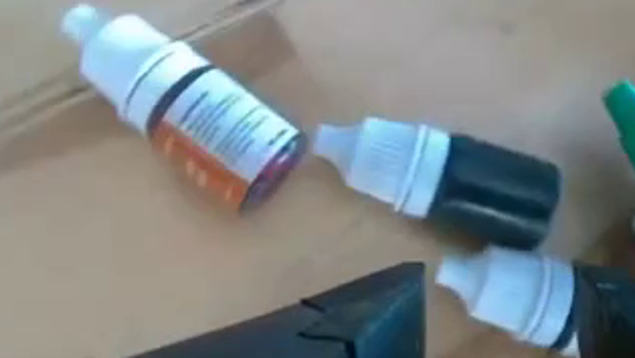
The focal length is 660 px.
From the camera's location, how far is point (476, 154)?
0.12 m

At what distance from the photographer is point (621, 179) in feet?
0.47

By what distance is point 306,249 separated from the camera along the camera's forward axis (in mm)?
137

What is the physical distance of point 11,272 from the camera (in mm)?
134

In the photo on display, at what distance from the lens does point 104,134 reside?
141 millimetres

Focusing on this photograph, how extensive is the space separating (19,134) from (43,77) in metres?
0.01

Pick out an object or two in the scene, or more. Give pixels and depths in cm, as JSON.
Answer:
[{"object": "white-capped bottle", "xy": [518, 296], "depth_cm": 11.9}]

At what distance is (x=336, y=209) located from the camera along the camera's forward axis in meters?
0.14

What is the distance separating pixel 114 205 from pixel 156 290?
0.73 inches

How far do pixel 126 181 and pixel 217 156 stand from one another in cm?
2.5

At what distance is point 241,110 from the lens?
4.92 inches

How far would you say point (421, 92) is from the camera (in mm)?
146

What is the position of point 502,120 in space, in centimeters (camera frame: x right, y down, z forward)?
(4.2, -1.3, 14.6)

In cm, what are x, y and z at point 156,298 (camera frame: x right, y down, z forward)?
(-3.0, 2.3, 13.4)

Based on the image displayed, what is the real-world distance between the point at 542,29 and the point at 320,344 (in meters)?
0.11

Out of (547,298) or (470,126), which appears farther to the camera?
(470,126)
